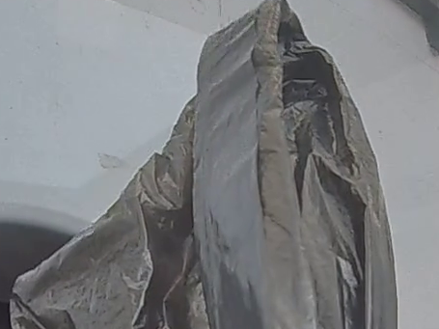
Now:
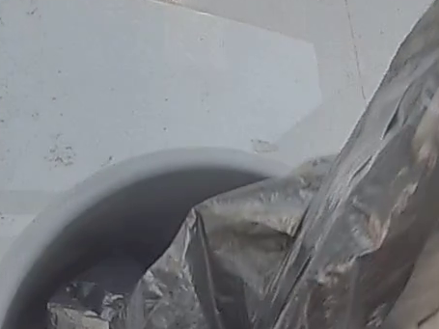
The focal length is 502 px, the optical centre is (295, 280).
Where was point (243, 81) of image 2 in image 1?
[99, 91]
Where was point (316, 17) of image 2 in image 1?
[188, 28]
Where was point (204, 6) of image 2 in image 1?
[68, 8]
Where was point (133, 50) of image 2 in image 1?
out of view
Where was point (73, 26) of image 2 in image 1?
out of view
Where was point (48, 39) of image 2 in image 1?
out of view
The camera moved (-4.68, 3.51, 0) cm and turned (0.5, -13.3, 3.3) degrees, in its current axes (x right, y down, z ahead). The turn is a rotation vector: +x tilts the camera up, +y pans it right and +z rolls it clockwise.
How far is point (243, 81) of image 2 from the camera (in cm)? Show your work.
Match in image 1: (99, 91)
Lens distortion: too large to triangulate
Estimated depth ≈ 57.5 cm
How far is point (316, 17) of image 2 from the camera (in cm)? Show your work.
Match in image 1: (188, 28)
Lens distortion: too large to triangulate
Estimated depth ≈ 67.3 cm
